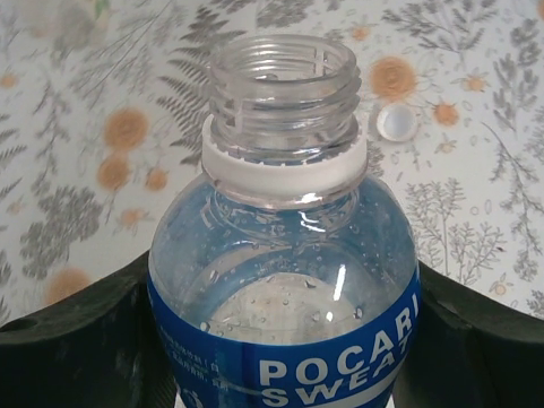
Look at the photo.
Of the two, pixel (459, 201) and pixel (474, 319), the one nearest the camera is pixel (474, 319).
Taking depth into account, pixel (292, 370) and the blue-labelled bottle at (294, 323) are 8 millimetres apart.
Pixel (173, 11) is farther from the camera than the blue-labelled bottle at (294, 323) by 333 millimetres.
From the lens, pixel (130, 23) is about 415 millimetres away.
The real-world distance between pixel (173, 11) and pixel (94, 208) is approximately 198 millimetres.
